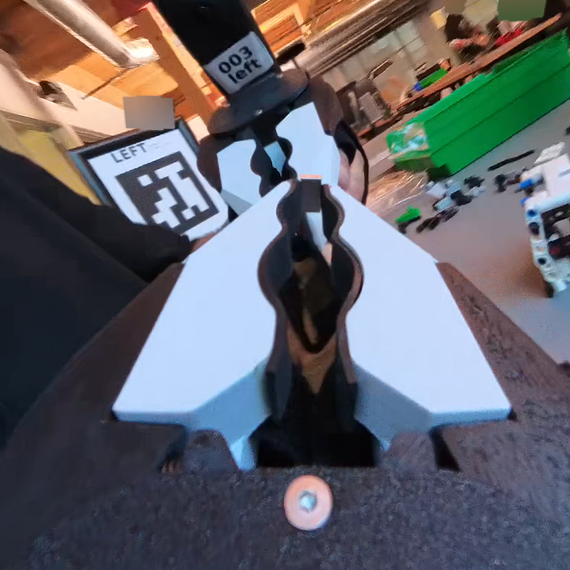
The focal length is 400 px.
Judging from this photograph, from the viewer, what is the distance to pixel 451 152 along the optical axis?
60.2cm

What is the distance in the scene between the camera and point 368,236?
102 mm

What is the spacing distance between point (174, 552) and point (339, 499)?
2.0 centimetres

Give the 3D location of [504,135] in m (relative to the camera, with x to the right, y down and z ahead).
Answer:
(0.365, -0.251, 0.599)

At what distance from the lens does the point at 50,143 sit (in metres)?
3.63

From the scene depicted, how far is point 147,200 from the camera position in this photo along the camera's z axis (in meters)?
0.76

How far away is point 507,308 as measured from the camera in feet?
0.86

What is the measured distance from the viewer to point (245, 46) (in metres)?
0.23

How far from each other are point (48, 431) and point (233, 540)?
3.5 cm

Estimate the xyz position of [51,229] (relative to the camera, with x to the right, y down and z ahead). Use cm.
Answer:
(-18.8, -5.1, 33.8)

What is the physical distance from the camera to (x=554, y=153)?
42.6cm

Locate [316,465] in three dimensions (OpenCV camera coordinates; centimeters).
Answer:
(1.9, 9.5, 23.5)

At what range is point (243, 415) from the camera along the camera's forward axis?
75mm

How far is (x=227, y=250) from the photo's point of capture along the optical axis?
101 millimetres
